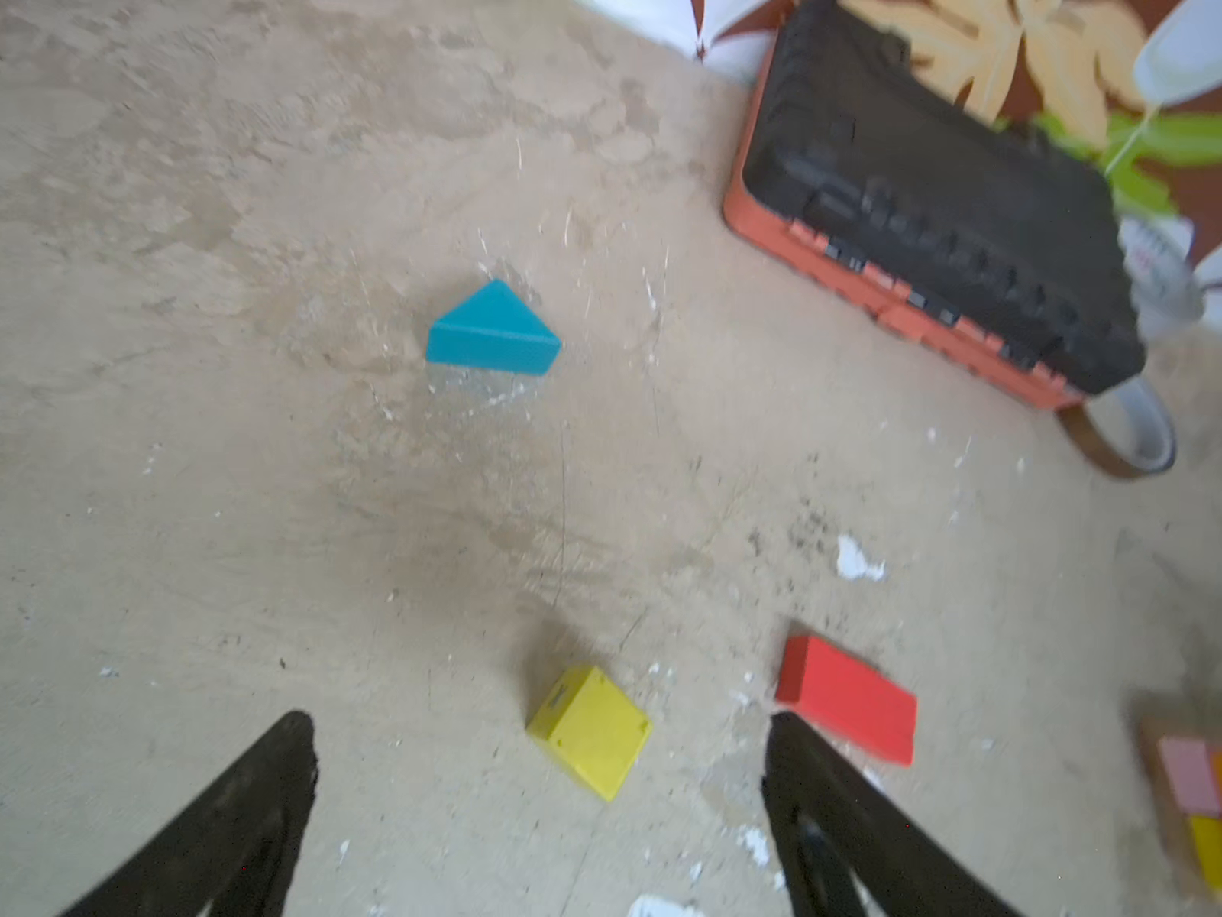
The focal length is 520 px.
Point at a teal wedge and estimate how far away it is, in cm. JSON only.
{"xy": [493, 329], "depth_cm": 22.1}
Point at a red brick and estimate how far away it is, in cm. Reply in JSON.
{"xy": [846, 698], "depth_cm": 22.4}
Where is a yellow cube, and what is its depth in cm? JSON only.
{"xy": [592, 734], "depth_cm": 17.7}
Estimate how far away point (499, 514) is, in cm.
22.5
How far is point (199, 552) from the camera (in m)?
0.189
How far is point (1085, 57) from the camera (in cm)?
36.4
